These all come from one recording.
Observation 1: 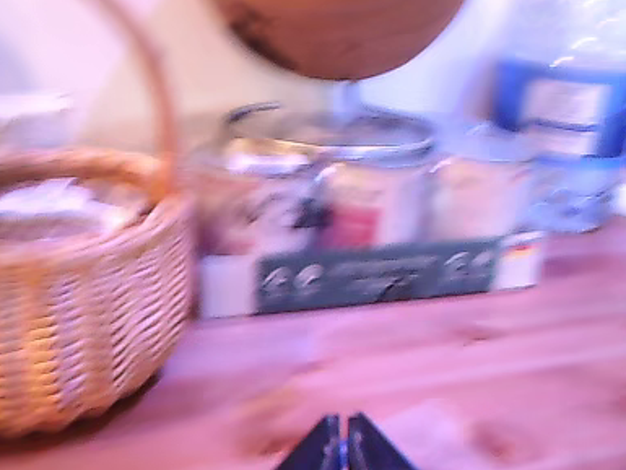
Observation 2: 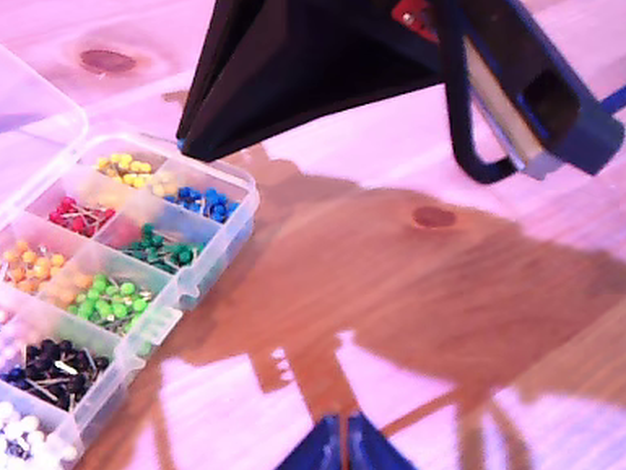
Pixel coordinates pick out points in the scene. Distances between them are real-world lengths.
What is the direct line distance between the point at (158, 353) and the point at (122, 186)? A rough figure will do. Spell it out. six centimetres
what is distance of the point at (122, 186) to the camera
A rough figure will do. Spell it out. twenty-five centimetres
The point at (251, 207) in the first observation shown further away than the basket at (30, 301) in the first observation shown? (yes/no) yes
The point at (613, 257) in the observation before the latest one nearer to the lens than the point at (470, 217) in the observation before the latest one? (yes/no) no
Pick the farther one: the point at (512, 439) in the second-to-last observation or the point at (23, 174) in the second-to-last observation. the point at (23, 174) in the second-to-last observation
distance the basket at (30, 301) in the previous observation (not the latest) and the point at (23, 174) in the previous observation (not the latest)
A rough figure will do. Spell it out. sixteen centimetres
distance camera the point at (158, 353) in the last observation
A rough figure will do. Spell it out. twenty-two centimetres
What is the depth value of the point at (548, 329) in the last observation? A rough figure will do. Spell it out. twenty-three centimetres
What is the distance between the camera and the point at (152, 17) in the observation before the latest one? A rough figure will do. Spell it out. sixty-nine centimetres
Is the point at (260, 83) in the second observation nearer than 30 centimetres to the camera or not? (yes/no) yes
